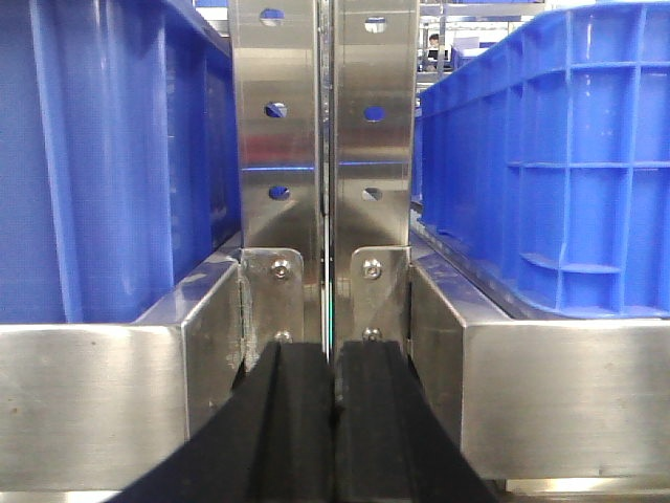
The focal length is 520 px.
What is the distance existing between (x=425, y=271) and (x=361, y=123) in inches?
3.81

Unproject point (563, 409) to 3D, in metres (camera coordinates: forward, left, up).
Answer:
(0.221, -0.102, -0.076)

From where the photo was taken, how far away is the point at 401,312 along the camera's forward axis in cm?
33.8

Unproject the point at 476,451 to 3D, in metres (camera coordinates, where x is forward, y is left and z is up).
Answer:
(0.221, -0.065, -0.094)

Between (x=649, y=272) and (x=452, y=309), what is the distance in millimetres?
101

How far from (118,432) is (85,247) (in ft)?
0.28

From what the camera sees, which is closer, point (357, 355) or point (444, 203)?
point (357, 355)

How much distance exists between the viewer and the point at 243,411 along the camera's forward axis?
0.08 m

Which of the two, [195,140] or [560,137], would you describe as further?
[195,140]

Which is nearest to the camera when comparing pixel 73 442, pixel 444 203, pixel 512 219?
pixel 73 442

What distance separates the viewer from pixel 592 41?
0.25 meters

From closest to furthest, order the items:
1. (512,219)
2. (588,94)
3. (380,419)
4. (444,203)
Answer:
(380,419), (588,94), (512,219), (444,203)

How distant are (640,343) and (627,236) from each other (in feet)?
0.18

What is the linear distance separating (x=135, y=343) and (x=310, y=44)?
17.7 centimetres

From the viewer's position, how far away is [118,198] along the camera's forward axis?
24.9 centimetres

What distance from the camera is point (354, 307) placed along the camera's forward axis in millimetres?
334

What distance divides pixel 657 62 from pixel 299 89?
0.18 meters

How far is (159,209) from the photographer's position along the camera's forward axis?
278 millimetres

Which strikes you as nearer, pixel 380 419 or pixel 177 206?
pixel 380 419

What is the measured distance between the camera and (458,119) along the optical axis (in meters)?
0.45

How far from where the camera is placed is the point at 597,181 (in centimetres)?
26.3

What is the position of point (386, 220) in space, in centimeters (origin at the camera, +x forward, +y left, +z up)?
(32.4, -4.0, 0.6)

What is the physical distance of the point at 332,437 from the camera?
8.2 cm
